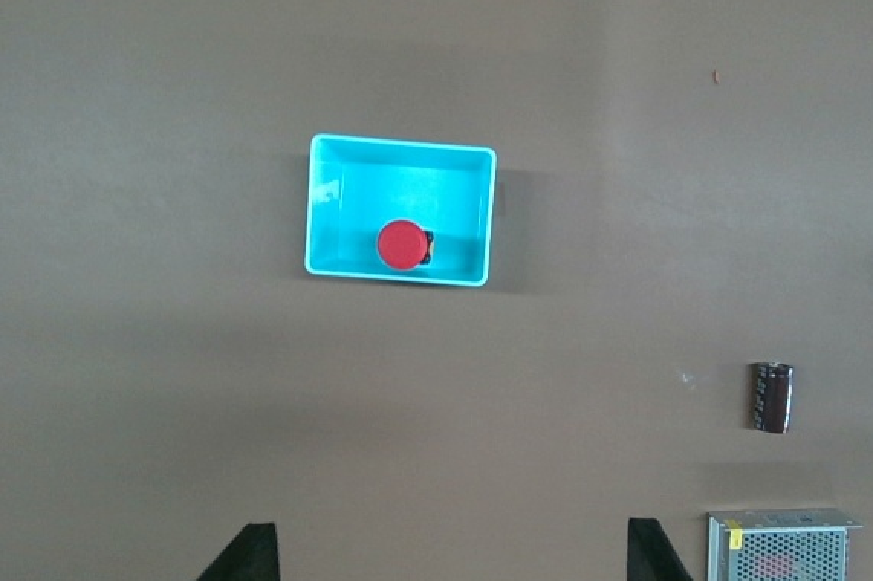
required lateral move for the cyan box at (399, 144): left
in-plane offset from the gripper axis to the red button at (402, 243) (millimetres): 60 to the left and 88 up
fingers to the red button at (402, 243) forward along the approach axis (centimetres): 30
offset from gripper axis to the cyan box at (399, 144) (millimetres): 64 to the left and 166 up
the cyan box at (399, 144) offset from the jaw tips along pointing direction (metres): 0.31
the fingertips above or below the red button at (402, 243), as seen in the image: below
